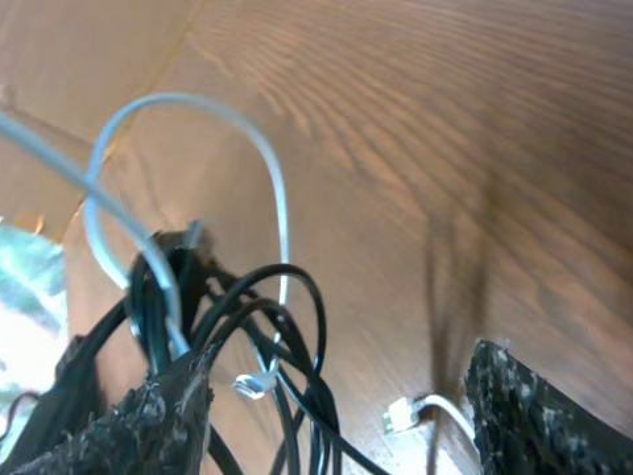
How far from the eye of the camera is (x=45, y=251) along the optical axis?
86.2 cm

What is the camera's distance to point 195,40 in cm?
70.6

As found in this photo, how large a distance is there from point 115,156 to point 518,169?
0.731 metres

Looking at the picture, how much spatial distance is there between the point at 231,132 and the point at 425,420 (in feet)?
1.255

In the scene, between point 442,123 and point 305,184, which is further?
point 305,184

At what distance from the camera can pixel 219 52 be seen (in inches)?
24.13

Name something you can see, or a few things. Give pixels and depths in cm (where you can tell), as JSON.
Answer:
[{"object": "black cord", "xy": [321, 317]}, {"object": "small white plug", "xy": [398, 416], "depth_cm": 23.8}]

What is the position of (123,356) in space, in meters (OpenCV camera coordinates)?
(-0.220, 0.136, 0.492)

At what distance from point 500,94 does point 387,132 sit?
85mm

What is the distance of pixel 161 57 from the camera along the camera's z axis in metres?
0.768

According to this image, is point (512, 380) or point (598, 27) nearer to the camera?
point (512, 380)

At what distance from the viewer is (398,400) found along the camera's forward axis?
0.241 metres

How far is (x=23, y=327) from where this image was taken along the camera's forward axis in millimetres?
926

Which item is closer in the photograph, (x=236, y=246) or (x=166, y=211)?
(x=236, y=246)

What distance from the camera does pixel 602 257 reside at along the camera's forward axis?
0.640 ft

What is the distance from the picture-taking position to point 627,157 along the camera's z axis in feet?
0.662

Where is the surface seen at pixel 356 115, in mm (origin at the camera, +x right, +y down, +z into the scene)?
(34, -101, 353)

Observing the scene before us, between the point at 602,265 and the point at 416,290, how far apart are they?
9.8 centimetres
